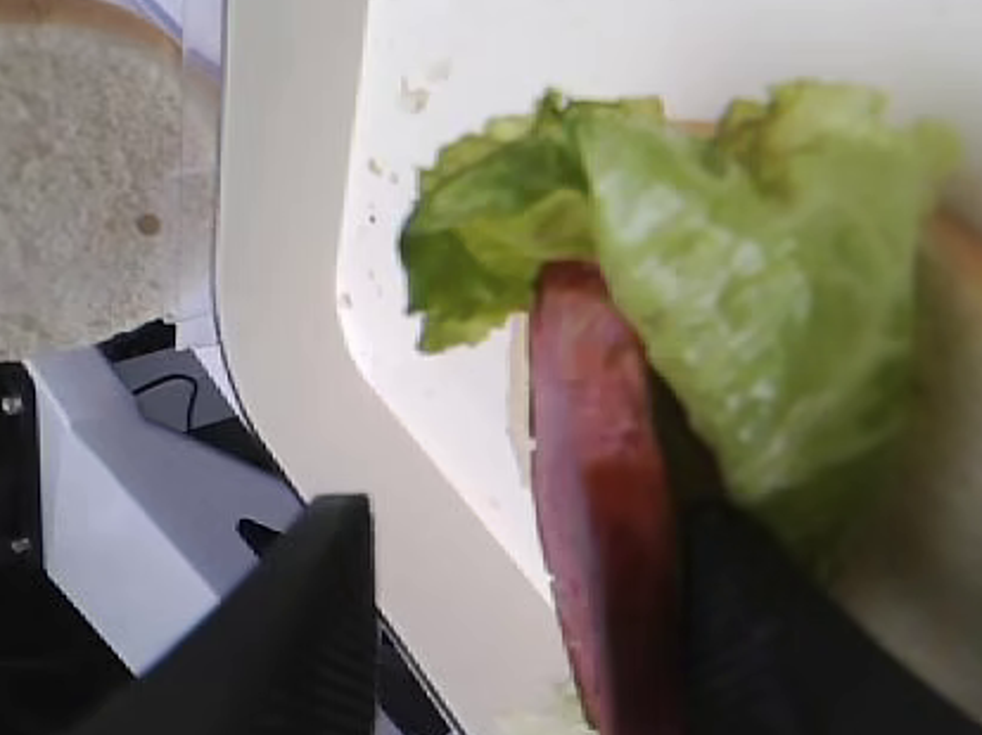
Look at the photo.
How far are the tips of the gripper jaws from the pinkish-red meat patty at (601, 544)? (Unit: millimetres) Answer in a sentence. The Euclidean distance from the gripper fingertips to the pinkish-red meat patty at (601, 544) is 11 mm.
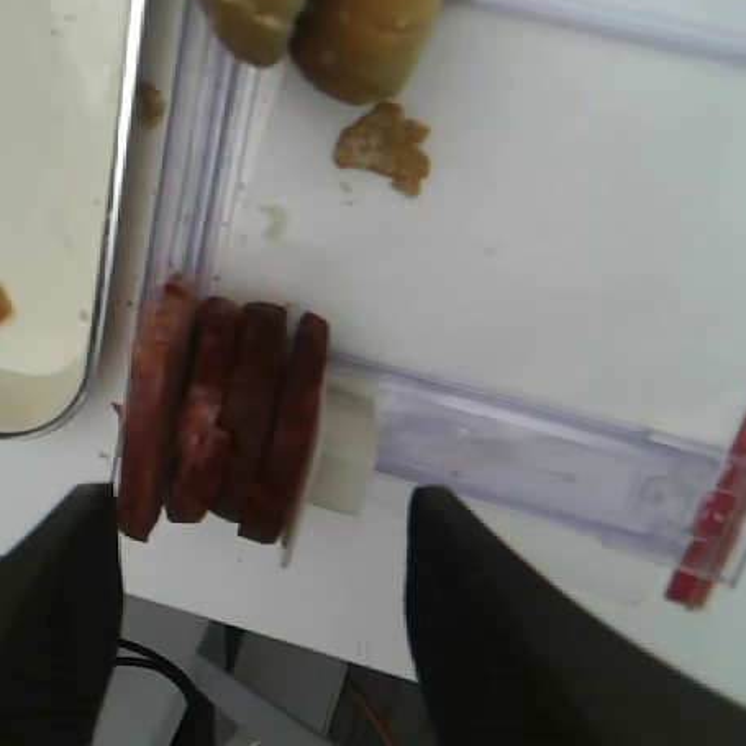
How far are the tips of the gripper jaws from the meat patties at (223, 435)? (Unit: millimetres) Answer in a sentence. The Euclidean distance from the gripper fingertips to the meat patties at (223, 435) is 68 mm.
